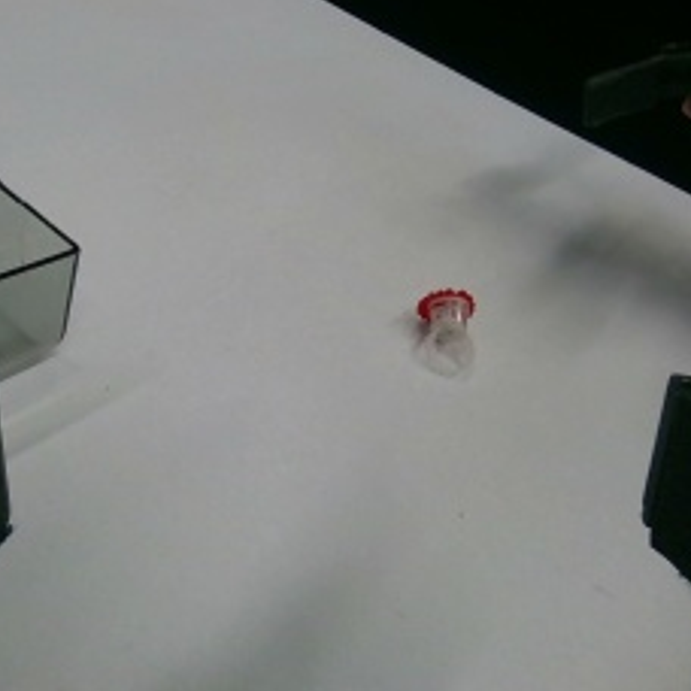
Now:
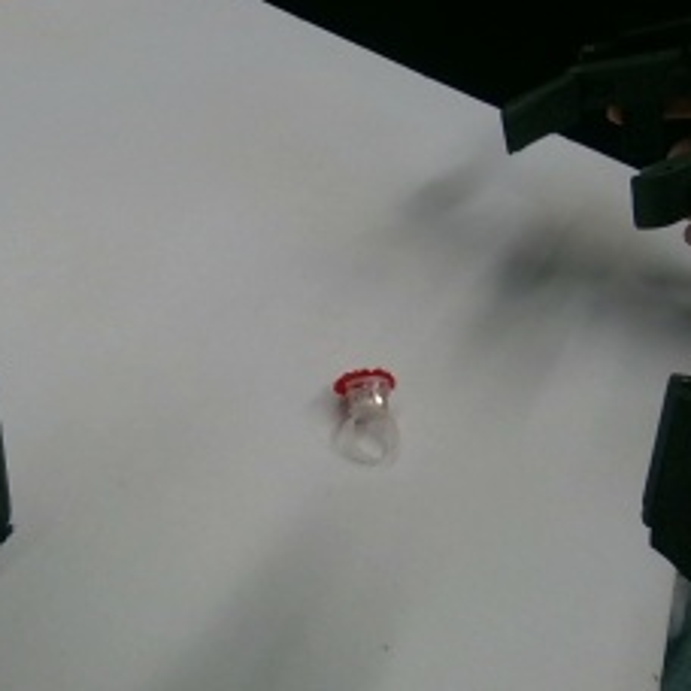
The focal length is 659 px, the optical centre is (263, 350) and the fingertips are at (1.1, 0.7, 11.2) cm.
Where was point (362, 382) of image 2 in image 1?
[446, 301]
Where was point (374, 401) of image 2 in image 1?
[455, 319]
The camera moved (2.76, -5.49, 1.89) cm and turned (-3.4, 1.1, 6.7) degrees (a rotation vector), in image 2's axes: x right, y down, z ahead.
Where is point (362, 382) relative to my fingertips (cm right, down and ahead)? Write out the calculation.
In image 1: (446, 301)
Lens distortion: small
With the camera's turn undone = (446, 301) rotated by (3.4, -1.1, -6.7) degrees = (424, 242)
Parallax in y = 242 − 382 = -140 px
Pixels from centre = 242 − 350 = -108 px
Depth = (focal length × move down − pixels from centre × move ahead) ÷ parallax = (659 × (-5.49) − (-108) × 1.89) ÷ (-140) = (-3617.91 − (-204.12)) ÷ (-140) = -3413.79 ÷ (-140) = 24.4 cm
Right of the camera = (x − centre x) × depth ÷ focal length = (362 − 263) × 24.4 ÷ 659 = 3.7 cm
Down from the camera = (y − centre y) × depth ÷ focal length = (382 − 350) × 24.4 ÷ 659 = 1.2 cm
Offset = (right, down, depth) − fingertips = (3.7, 1.2, 24.4) − (1.1, 0.7, 11.2) = (2.6, 0.5, 13.2) cm
Between the fingers? no
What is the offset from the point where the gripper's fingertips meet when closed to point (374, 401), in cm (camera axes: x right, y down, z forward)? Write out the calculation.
In image 1: (455, 319)
Lens distortion: small
With the camera's turn undone = (455, 319) rotated by (3.4, -1.1, -6.7) degrees = (435, 258)
Parallax in y = 258 − 401 = -143 px
Pixels from centre = 258 − 350 = -92 px
Depth = (focal length × move down − pixels from centre × move ahead) ÷ parallax = (659 × (-5.49) − (-92) × 1.89) ÷ (-143) = (-3617.91 − (-173.88)) ÷ (-143) = -3444.03 ÷ (-143) = 24.1 cm
Right of the camera = (x − centre x) × depth ÷ focal length = (374 − 263) × 24.1 ÷ 659 = 4.1 cm
Down from the camera = (y − centre y) × depth ÷ focal length = (401 − 350) × 24.1 ÷ 659 = 1.9 cm
Offset = (right, down, depth) − fingertips = (4.1, 1.9, 24.1) − (1.1, 0.7, 11.2) = (3.0, 1.2, 12.9) cm
Between the fingers? no
